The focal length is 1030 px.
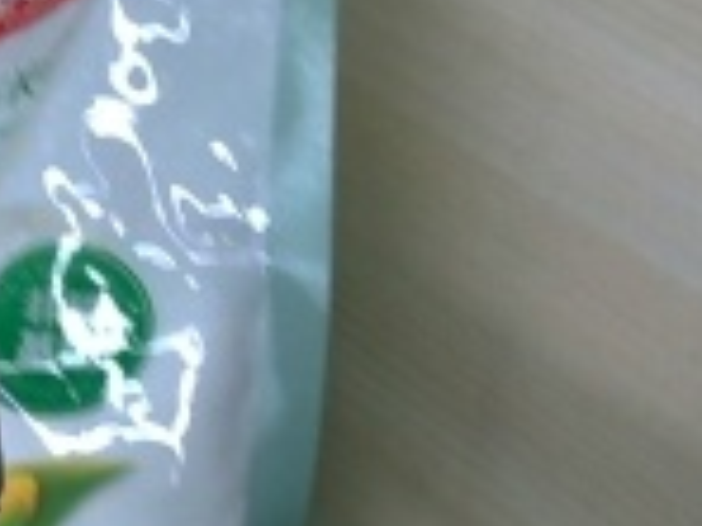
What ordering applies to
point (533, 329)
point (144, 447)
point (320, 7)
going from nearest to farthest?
point (144, 447), point (320, 7), point (533, 329)

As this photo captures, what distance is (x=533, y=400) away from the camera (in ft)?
0.607

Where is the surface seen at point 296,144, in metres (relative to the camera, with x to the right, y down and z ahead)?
(-0.008, -0.018, 0.156)

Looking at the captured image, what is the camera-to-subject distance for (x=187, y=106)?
0.515ft

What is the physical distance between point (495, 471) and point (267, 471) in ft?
0.175

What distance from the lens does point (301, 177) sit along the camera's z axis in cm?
15.5

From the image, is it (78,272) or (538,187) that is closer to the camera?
(78,272)

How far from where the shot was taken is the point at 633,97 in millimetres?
197

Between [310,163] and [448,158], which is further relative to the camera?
[448,158]

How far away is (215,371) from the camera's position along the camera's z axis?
14.4cm

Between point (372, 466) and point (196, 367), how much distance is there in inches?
2.25

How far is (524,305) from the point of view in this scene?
19.1 cm

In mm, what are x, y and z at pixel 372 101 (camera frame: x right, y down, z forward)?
(5, -33, 212)

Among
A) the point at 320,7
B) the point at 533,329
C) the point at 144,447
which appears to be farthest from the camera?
the point at 533,329

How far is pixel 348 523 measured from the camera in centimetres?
18.8

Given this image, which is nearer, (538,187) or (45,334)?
(45,334)

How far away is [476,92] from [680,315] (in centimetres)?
6.0

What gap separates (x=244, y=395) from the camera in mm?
145

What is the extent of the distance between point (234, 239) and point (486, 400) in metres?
0.063

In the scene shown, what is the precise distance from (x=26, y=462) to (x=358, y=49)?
11.3 cm

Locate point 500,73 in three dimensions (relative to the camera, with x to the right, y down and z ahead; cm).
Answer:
(3.0, -3.8, 20.6)

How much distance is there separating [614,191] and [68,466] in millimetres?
110

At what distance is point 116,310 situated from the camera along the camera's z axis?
146mm
